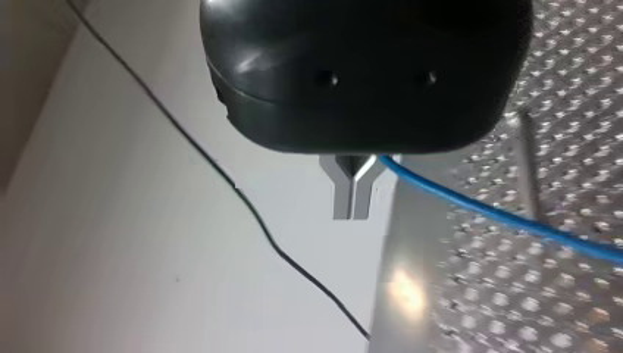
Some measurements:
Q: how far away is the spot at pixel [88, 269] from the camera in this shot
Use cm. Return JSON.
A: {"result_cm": 161.9}
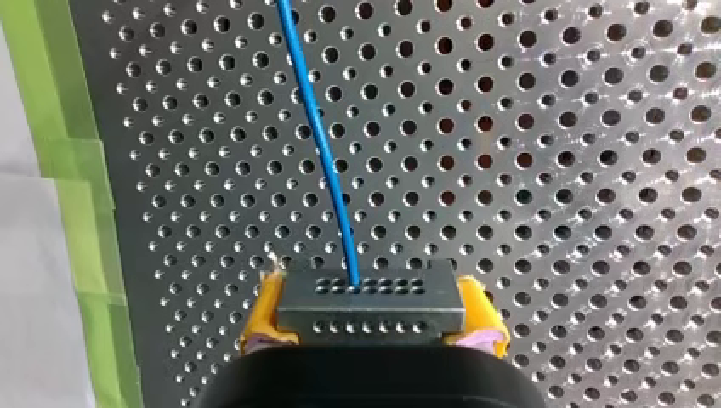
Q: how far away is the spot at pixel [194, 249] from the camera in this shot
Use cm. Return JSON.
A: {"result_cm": 33.1}
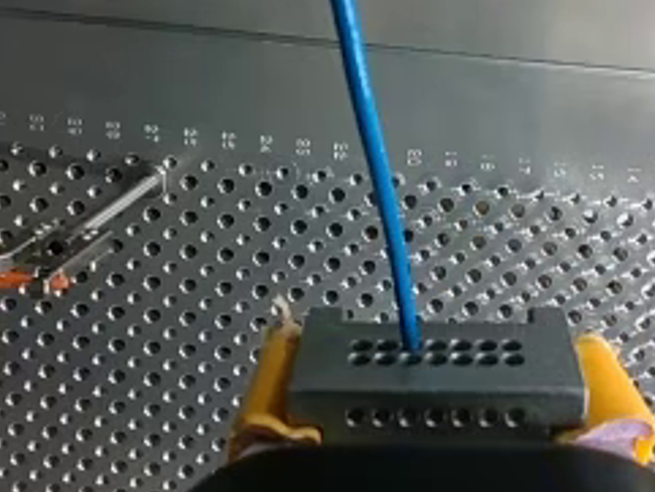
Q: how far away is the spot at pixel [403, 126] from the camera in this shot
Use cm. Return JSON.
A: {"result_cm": 43.4}
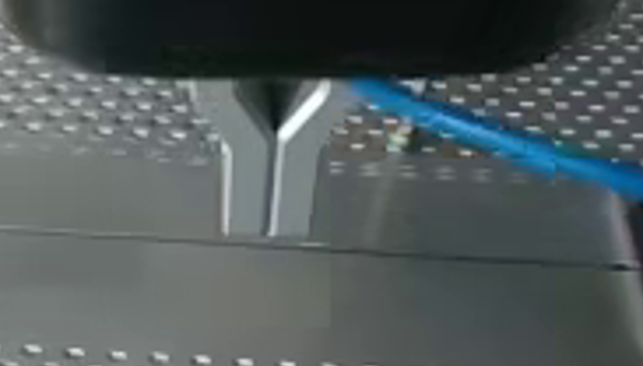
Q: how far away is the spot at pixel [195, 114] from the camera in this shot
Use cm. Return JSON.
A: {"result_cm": 59.8}
